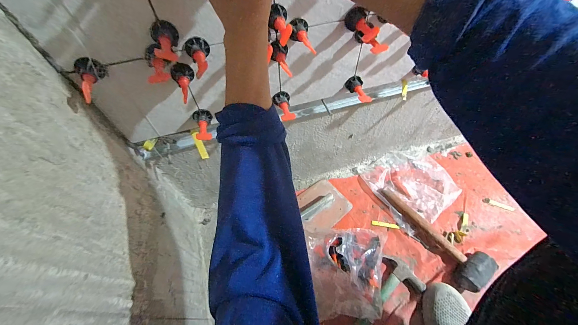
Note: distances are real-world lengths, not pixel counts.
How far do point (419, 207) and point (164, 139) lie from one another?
72.6cm

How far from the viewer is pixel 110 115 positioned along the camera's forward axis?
1.243ft

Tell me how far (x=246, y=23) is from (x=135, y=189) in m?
0.336

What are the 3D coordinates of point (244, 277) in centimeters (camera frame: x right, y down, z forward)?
(-4.5, 11.5, 24.2)

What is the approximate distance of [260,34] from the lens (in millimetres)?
246

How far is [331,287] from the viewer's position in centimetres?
63.3

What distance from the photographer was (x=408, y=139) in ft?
2.607

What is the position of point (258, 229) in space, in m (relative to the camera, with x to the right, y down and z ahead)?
(-0.032, 0.072, 0.259)

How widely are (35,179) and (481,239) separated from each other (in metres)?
0.939

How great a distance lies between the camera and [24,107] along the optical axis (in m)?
0.243

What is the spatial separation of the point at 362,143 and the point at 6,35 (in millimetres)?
705

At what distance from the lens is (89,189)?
0.990 feet

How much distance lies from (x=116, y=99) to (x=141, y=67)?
0.069 m

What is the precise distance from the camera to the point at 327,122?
599 mm

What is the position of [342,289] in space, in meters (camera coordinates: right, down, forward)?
(0.127, 0.299, 0.570)

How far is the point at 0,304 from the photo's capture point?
177mm

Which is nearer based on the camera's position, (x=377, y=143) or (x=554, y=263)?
(x=554, y=263)

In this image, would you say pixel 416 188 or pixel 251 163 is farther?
pixel 416 188

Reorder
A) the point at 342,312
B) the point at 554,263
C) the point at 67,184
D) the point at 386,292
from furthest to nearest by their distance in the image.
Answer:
the point at 386,292 → the point at 342,312 → the point at 554,263 → the point at 67,184

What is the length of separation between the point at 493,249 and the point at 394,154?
1.223ft

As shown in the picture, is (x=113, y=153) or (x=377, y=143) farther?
(x=377, y=143)

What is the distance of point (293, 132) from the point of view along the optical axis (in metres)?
0.594

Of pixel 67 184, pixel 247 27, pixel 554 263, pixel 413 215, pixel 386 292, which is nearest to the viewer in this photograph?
pixel 247 27
